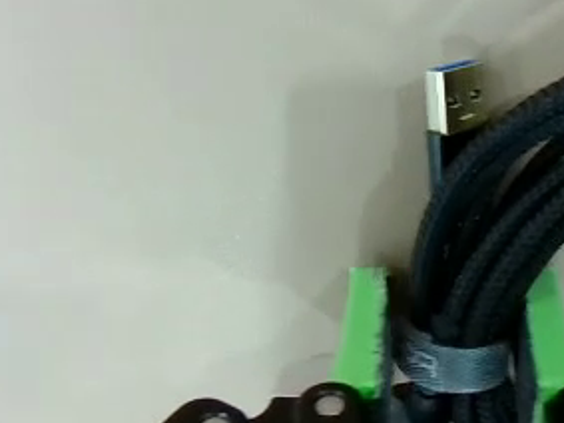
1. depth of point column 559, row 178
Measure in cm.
Roughly 12.7cm
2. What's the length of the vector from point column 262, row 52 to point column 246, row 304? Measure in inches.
Roughly 2.4in
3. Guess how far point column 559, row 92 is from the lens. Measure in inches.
Roughly 4.7in
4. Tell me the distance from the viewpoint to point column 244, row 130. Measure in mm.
Roughly 158mm
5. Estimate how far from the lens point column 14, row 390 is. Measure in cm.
Roughly 20.5cm
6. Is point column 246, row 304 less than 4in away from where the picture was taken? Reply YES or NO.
NO
